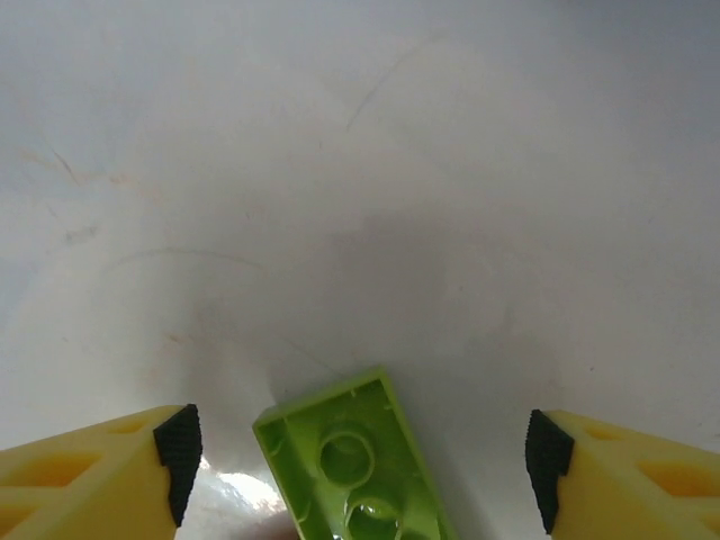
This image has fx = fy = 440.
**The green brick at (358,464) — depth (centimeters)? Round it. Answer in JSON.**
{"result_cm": 10}

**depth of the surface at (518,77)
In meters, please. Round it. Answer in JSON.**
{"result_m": 0.10}

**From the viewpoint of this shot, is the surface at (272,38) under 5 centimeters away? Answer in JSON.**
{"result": false}

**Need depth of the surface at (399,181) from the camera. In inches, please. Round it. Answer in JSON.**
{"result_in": 4}

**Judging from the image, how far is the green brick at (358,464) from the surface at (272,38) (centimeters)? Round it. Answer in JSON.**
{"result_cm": 10}

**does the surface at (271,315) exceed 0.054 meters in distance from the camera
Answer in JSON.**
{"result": true}

